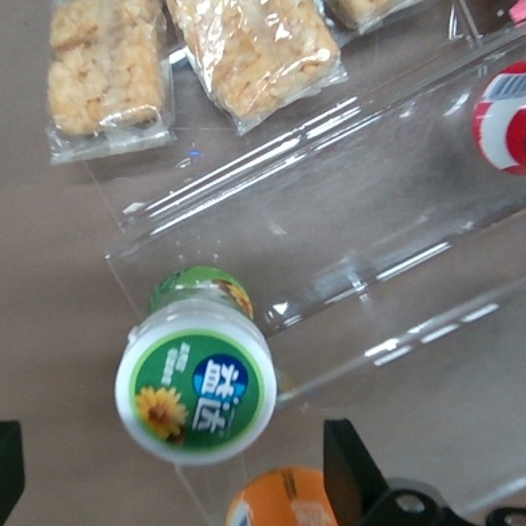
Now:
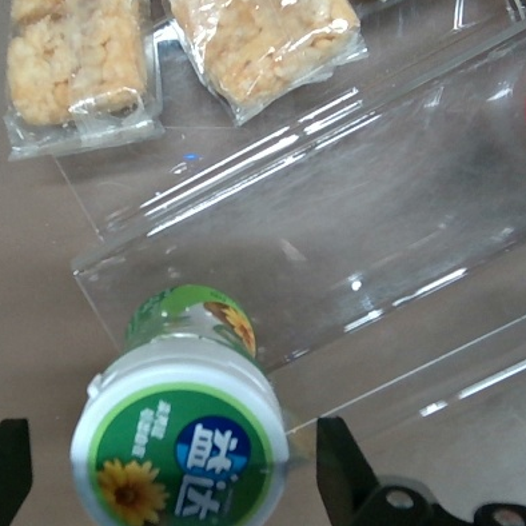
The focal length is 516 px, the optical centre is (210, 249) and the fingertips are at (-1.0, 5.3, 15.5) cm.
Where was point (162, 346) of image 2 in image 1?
[181, 306]
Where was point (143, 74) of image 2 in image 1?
[161, 93]
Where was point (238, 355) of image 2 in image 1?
[239, 313]
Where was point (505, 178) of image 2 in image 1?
[456, 180]
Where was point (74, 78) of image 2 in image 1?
[104, 96]
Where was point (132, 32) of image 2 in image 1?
[152, 59]
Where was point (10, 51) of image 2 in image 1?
[50, 73]
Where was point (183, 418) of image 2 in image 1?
[199, 355]
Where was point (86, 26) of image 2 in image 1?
[114, 53]
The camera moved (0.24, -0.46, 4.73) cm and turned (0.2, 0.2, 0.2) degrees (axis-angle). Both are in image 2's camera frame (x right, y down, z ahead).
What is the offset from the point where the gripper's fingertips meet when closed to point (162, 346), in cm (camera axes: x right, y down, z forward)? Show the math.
Match in image 1: (181, 306)
Lens distortion: small
With the camera's turn undone = (181, 306) rotated by (-0.2, -0.2, -0.2) degrees = (179, 308)
Parallax in y = 308 - 346 = -38 px
Pixels from centre = 308 - 249 = 59 px
Depth = (focal length · move down - pixels from centre · move ahead) / parallax = (516 · (-0.46) - 59 · 4.73) / (-38) = (-237.36 - 279.07) / (-38) = -516.43 / (-38) = 13.6 cm
Right of the camera = (x - centre x) · depth / focal length = (162 - 210) · 13.6 / 516 = -1.3 cm
Down from the camera = (y - centre y) · depth / focal length = (346 - 249) · 13.6 / 516 = 2.6 cm
From the fingertips = (right, down, depth) - fingertips = (-1.3, 2.6, 13.6) - (-1.0, 5.3, 15.5) = (-0.3, -2.7, -1.9) cm
Between the fingers? no
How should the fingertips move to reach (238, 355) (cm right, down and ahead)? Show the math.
Match in image 1: (239, 313)
Lens distortion: small
With the camera's turn undone = (239, 313) rotated by (-0.2, -0.2, -0.2) degrees = (237, 315)
Parallax in y = 315 - 355 = -40 px
Pixels from centre = 315 - 249 = 66 px
Depth = (focal length · move down - pixels from centre · move ahead) / parallax = (516 · (-0.46) - 66 · 4.73) / (-40) = (-237.36 - 312.18) / (-40) = -549.54 / (-40) = 13.7 cm
Right of the camera = (x - centre x) · depth / focal length = (238 - 210) · 13.7 / 516 = 0.7 cm
Down from the camera = (y - centre y) · depth / focal length = (355 - 249) · 13.7 / 516 = 2.8 cm
From the fingertips = (right, down, depth) - fingertips = (0.7, 2.8, 13.7) - (-1.0, 5.3, 15.5) = (1.7, -2.5, -1.8) cm
Between the fingers? no
